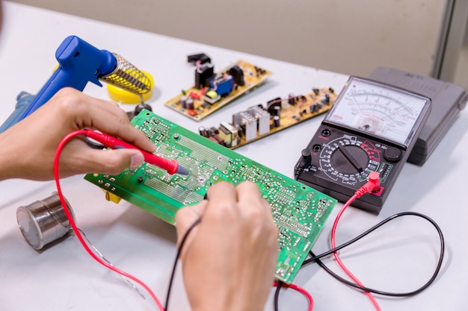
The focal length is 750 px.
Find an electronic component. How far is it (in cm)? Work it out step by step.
Pixel: (211, 171)
Edges: (87, 175), (323, 224)
Apparent size = sqrt((323 - 87)**2 + (224 - 175)**2) = 241 px
Real size ~ 26.1 cm
Distance = focal length * real size / apparent size = 750 * 26.1 / 241 = 81.2 cm
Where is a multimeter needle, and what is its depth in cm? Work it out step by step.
Pixel: (147, 155)
Edges: (84, 130), (189, 173)
Apparent size = sqrt((189 - 84)**2 + (173 - 130)**2) = 113 px
Real size ~ 11.7 cm
Distance = focal length * real size / apparent size = 750 * 11.7 / 113 = 77.7 cm
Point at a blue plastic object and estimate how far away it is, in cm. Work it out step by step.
Pixel: (74, 70)
Edges: (11, 124), (105, 50)
Apparent size = sqrt((105 - 11)**2 + (124 - 50)**2) = 120 px
Real size ~ 13.6 cm
Distance = focal length * real size / apparent size = 750 * 13.6 / 120 = 85.0 cm
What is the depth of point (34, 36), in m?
1.121
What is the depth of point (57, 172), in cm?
75.8
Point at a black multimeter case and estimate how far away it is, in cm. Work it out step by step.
Pixel: (439, 108)
Edges: (402, 70), (442, 136)
Apparent size = sqrt((442 - 402)**2 + (136 - 70)**2) = 77 px
Real size ~ 9.7 cm
Distance = focal length * real size / apparent size = 750 * 9.7 / 77 = 94.5 cm
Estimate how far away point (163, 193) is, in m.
0.806
